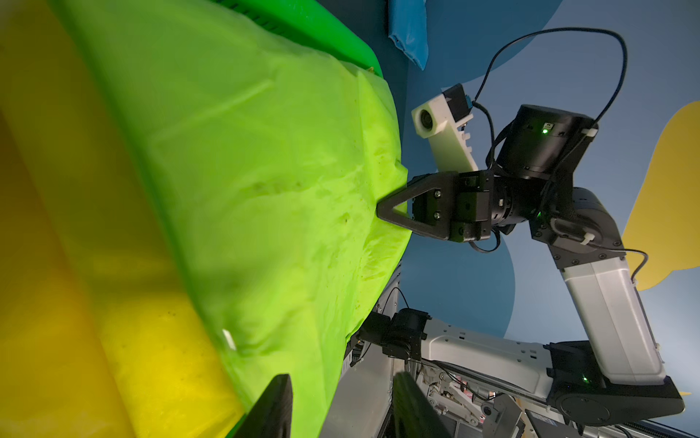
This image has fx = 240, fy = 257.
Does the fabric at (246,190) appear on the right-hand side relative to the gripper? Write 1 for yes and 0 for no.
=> 0
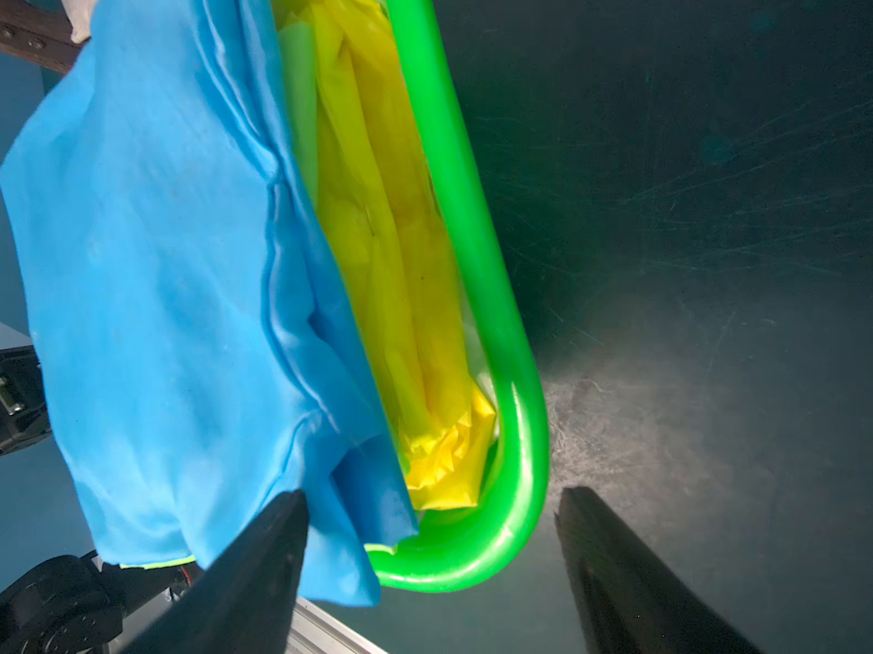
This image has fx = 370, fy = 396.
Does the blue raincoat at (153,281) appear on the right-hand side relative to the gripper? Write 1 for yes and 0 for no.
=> 0
